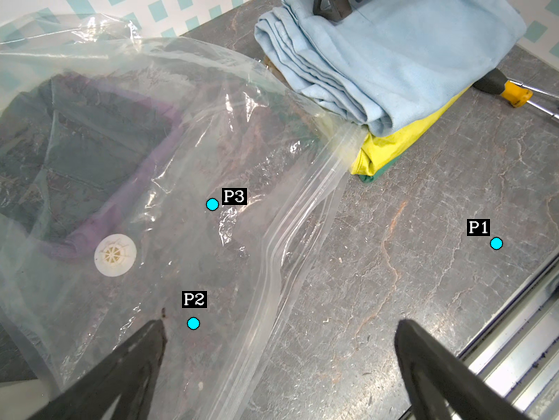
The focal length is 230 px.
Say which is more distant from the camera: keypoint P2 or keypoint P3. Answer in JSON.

{"result": "keypoint P3"}

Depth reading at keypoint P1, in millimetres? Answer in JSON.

{"result_mm": 327}

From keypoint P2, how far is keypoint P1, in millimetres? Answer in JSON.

{"result_mm": 417}

